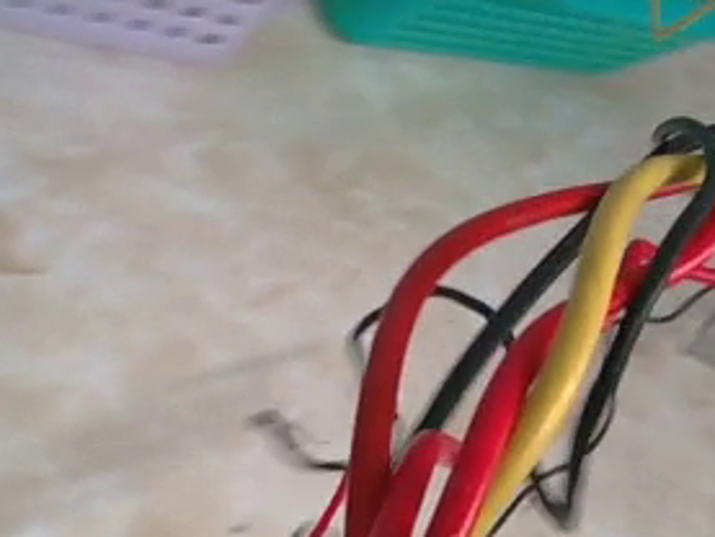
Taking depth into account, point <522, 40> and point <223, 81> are 0.15 m apart.
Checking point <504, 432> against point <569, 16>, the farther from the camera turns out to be point <569, 16>.
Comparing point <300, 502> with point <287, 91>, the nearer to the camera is point <300, 502>.
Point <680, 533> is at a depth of 0.48 m.
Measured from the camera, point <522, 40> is 0.48 m away.
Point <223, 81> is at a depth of 0.42 m.
